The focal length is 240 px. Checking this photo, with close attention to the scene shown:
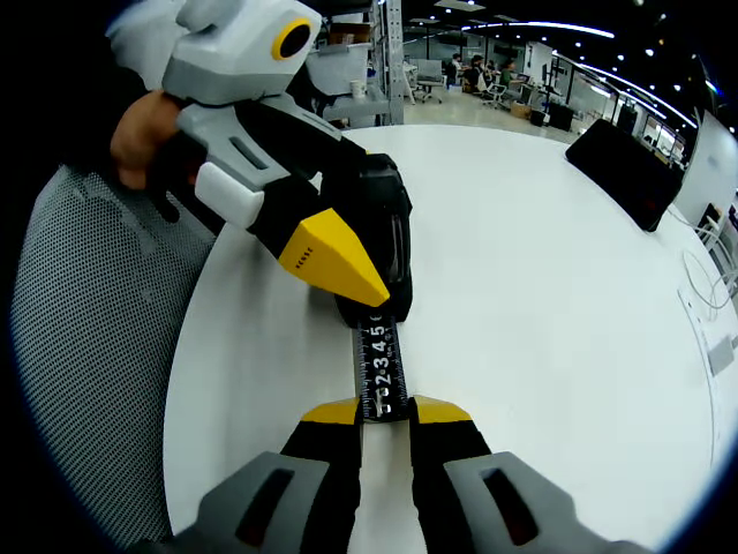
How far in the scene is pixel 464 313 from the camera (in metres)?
0.153

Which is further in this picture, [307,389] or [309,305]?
[309,305]

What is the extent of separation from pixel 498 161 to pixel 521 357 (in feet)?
0.952

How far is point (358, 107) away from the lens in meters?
0.719

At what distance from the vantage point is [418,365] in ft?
0.442

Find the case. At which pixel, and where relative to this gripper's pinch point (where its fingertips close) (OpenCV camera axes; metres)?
[379,237], offset (-0.004, -0.084, -0.012)

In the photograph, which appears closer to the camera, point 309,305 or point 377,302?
point 377,302

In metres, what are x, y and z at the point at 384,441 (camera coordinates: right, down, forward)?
(0.003, 0.083, 0.109)

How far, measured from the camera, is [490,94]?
321.5cm

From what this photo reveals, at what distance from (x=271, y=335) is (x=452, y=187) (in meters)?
0.228

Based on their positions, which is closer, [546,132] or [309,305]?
[309,305]

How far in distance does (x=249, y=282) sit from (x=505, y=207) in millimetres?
254

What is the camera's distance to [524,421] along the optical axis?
106 mm

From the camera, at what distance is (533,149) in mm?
340

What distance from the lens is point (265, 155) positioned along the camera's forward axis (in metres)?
0.095

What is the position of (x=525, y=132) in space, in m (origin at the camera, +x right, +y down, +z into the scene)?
(1.971, -2.045, 2.400)

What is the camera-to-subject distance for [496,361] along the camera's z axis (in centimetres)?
13.1

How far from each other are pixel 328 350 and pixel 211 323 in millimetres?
103
